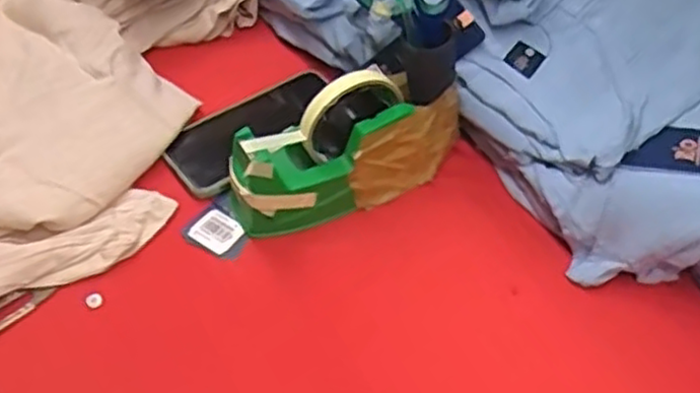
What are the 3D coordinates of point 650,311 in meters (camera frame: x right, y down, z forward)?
(0.210, 0.080, 0.523)

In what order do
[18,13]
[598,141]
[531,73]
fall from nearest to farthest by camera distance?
[598,141], [531,73], [18,13]

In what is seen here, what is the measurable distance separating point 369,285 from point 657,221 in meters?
0.204

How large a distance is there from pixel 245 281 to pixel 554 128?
0.255m

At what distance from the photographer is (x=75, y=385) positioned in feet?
1.667

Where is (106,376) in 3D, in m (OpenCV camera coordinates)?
(-0.173, 0.127, 0.516)

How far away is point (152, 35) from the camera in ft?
2.322

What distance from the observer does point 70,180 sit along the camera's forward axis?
0.548m

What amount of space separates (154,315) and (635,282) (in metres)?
0.347

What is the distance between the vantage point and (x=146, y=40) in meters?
0.708

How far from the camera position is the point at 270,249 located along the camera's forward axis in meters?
0.561

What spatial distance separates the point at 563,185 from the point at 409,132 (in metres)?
0.118

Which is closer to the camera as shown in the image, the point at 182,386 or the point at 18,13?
the point at 182,386

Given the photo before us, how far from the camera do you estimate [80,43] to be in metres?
0.656

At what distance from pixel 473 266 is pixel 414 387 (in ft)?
0.322

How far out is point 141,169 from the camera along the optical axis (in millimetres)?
593

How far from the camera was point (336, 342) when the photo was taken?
54.9cm

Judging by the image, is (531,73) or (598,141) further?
(531,73)

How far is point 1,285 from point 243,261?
0.565 feet

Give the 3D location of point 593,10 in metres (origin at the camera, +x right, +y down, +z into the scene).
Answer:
(0.188, -0.143, 0.568)

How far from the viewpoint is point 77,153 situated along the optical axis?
1.857 feet

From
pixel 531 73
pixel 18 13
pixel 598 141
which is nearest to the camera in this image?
pixel 598 141

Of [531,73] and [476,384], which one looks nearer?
[476,384]
